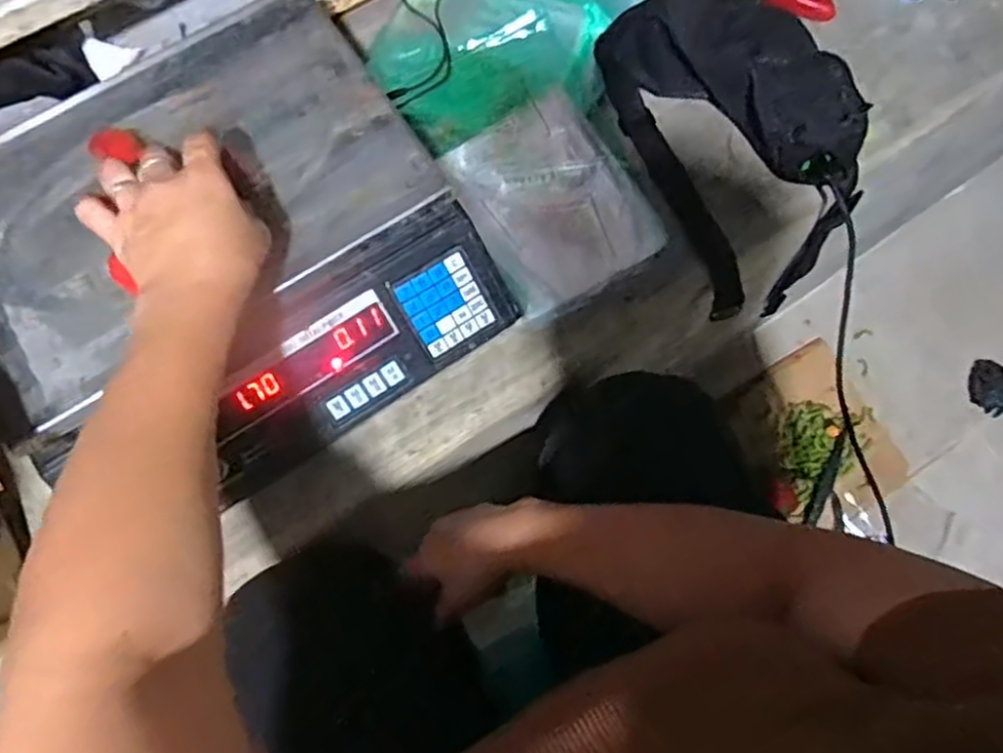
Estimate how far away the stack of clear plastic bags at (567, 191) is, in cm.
60.2
